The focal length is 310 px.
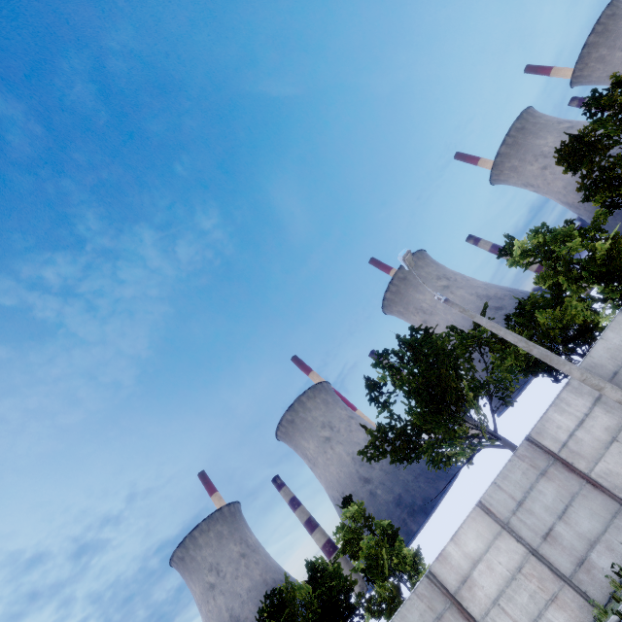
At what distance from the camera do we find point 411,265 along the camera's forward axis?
11695 mm

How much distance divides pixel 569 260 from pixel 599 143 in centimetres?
907

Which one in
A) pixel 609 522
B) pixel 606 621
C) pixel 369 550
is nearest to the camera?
pixel 606 621

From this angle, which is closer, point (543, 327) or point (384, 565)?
point (384, 565)

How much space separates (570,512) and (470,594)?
416 cm

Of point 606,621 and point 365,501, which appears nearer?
point 606,621

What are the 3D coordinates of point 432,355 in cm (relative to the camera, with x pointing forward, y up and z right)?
(1531, -218, 601)

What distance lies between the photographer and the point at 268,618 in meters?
15.5

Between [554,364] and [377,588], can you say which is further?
[377,588]

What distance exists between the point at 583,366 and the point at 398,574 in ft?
43.4

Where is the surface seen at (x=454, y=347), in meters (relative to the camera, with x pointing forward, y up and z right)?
(17.53, -2.05, 8.08)

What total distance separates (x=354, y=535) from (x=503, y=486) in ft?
29.0

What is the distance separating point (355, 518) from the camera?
55.4 feet

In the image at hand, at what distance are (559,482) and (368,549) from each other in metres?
9.75

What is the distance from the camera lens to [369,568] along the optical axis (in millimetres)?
15008

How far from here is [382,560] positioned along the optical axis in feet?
51.5

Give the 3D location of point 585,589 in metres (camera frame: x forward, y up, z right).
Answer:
(9.21, -8.25, 8.13)

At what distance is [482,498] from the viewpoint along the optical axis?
428 inches

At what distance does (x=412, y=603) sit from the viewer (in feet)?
34.4

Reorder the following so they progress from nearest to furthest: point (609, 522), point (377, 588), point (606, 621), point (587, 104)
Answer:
point (606, 621)
point (609, 522)
point (377, 588)
point (587, 104)

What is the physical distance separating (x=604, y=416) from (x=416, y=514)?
2830 inches

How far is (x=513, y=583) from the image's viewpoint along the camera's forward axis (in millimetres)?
9828

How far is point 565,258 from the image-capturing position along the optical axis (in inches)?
555
